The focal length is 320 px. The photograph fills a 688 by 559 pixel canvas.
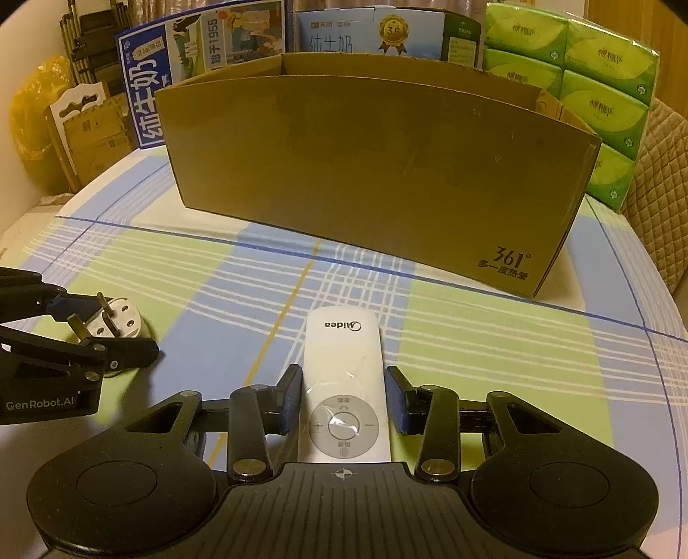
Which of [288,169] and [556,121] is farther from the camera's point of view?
[288,169]

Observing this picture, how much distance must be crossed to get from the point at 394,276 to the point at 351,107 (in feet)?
0.38

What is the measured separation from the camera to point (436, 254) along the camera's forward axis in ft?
0.71

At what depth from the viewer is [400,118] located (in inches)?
6.20

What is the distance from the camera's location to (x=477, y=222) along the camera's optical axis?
186mm

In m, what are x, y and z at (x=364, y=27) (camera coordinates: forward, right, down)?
(0.320, 0.028, -0.365)

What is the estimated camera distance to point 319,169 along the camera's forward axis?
8.05 inches

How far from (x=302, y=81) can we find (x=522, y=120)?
126 mm

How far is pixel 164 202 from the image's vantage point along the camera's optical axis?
0.30m

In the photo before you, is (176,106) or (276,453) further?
(176,106)

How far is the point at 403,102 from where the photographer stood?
15.0 cm

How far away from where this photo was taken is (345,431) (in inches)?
4.64

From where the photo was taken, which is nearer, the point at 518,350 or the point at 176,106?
the point at 518,350

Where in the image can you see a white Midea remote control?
(342, 378)

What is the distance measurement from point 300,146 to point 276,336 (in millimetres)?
124

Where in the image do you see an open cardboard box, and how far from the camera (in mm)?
(378, 172), 190 mm

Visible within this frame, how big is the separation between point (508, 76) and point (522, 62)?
0.117 ft

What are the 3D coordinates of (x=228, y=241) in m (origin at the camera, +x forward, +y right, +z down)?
(0.252, -0.095, -0.046)

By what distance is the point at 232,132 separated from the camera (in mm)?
205
